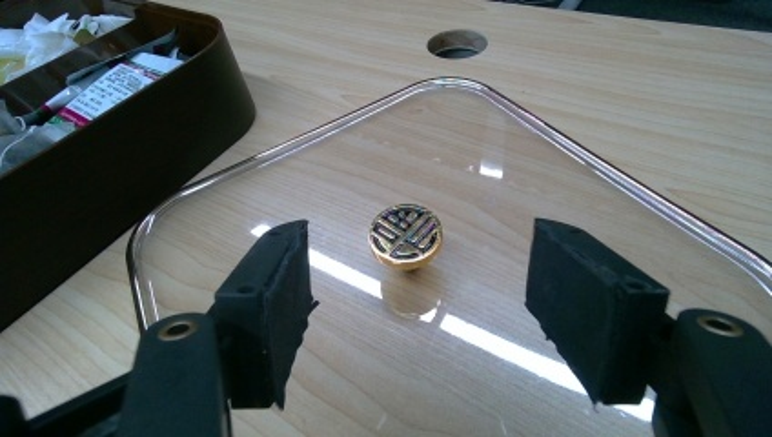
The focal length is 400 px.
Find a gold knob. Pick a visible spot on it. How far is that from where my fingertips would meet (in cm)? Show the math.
Where the fingertips would meet: pixel (416, 248), depth ≈ 11.2 cm
Gold knob: pixel (406, 235), depth ≈ 17.5 cm
Forward = object depth - fingertip depth = 17.5 - 11.2 = 6.3 cm
Right of the fingertips ≈ 0.1 cm
Down from the fingertips ≈ -0.1 cm
Total distance = √(forward² + right² + down²) = √(6.3² + 0.1² + (-0.1)²) = 6.3 cm
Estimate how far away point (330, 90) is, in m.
0.31
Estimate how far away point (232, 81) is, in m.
0.26
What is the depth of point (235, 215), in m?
0.23
